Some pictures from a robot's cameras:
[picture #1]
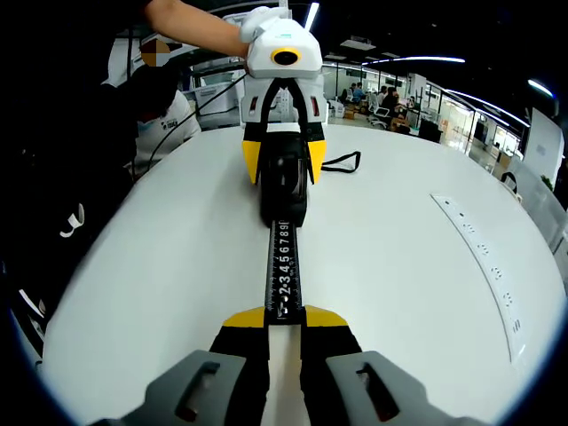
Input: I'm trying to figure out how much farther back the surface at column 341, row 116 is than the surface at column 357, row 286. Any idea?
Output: about 395.5 centimetres
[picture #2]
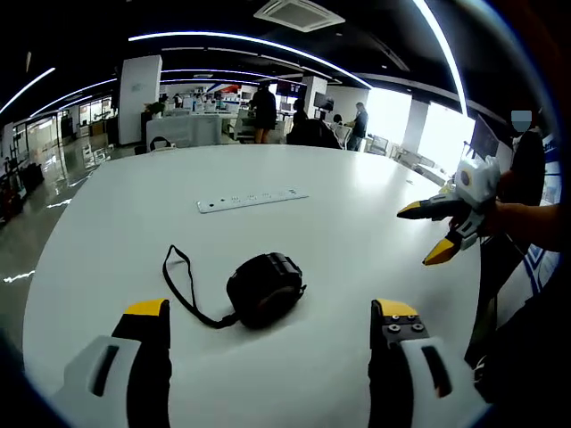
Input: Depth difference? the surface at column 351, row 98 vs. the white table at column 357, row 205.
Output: about 471.8 centimetres
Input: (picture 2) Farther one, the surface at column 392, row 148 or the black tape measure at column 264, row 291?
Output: the surface at column 392, row 148
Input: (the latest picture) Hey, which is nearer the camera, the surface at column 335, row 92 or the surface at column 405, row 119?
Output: the surface at column 405, row 119
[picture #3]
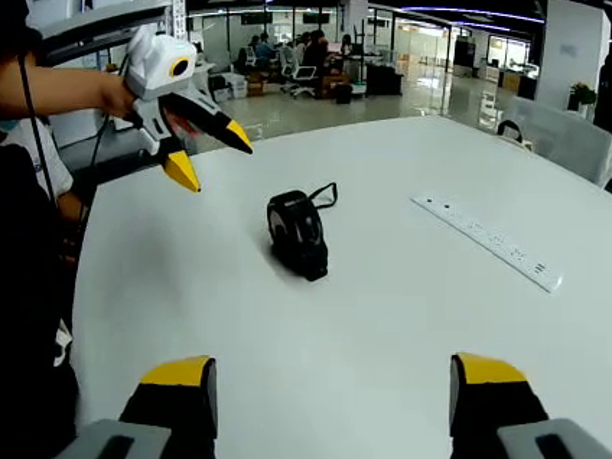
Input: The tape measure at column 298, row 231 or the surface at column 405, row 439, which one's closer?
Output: the surface at column 405, row 439
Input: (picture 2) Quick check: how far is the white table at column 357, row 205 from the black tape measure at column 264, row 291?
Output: about 44.9 centimetres
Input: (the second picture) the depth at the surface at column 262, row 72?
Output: about 523.9 centimetres
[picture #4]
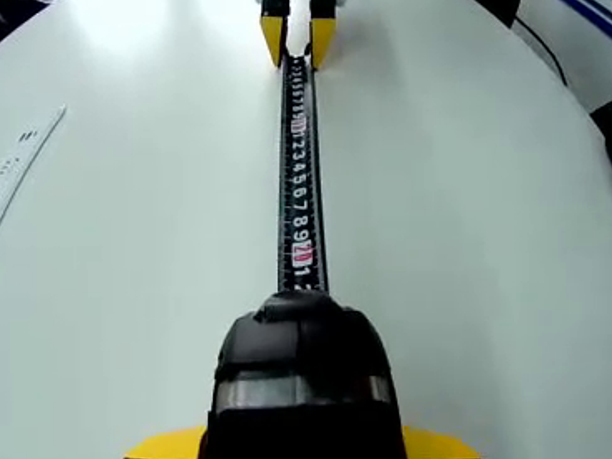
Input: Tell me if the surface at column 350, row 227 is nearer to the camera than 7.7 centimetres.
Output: no
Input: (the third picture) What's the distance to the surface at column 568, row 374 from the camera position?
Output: about 20.9 centimetres
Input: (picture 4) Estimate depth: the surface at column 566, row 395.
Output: about 13.1 centimetres
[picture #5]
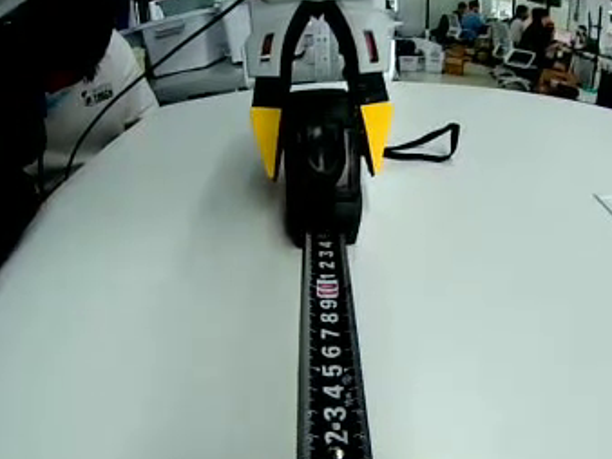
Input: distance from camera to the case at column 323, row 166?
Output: about 20.5 centimetres
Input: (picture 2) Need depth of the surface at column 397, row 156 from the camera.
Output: about 461.6 centimetres
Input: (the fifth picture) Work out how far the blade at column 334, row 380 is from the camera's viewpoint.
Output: about 13.8 centimetres
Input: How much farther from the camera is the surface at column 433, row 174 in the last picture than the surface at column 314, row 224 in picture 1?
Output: 11.2 centimetres
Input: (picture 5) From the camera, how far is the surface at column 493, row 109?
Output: about 50.2 centimetres
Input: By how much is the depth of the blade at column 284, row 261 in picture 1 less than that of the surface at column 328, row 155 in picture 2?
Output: 91.2 centimetres
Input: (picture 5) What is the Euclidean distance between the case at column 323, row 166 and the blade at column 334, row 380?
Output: about 11.4 centimetres
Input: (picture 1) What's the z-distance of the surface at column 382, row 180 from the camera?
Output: about 27.1 centimetres
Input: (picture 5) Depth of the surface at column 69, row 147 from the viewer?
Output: about 79.7 centimetres
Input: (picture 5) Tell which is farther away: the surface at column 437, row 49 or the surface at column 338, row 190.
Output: the surface at column 437, row 49
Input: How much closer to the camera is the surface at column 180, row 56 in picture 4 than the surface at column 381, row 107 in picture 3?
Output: 365.6 centimetres
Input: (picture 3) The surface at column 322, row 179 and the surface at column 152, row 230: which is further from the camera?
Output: the surface at column 322, row 179
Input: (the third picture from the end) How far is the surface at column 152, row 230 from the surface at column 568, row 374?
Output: about 61.3 centimetres
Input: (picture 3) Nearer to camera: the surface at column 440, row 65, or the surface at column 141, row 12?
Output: the surface at column 141, row 12
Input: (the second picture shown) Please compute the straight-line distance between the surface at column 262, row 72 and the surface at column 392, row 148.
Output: about 507.4 centimetres
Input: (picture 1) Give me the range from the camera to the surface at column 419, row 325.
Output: about 10.3 centimetres
